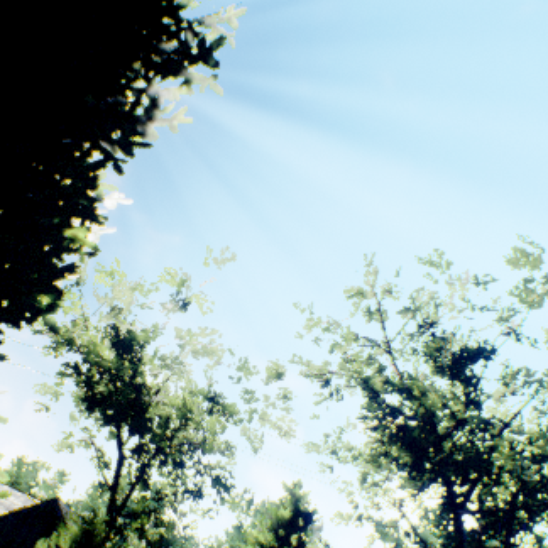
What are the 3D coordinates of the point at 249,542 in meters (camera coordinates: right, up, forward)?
(-2.70, -29.24, 55.49)

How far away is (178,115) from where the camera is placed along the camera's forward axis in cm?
872

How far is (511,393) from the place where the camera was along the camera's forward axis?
2107 cm

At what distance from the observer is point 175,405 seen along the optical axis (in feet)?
69.1

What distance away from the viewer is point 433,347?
2207 centimetres

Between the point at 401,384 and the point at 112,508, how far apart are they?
527 inches

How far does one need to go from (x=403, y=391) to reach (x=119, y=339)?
12.1m

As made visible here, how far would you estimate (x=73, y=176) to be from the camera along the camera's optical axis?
6.67 metres

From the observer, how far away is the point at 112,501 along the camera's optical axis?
21.5 meters

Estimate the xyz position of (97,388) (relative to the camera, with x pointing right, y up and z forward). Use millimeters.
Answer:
(-7600, -4994, 21982)

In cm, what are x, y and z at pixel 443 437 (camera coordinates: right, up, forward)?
(709, -712, 2338)

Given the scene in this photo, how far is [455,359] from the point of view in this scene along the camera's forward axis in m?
21.2

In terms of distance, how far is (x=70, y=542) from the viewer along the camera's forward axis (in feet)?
56.6

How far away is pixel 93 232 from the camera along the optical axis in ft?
28.6
